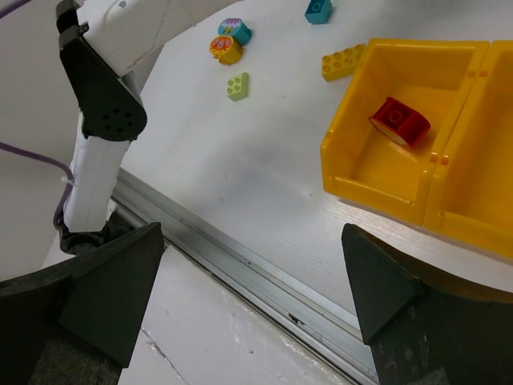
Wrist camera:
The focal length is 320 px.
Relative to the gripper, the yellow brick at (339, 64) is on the right.
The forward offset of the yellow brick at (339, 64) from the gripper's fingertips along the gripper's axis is 338 mm.
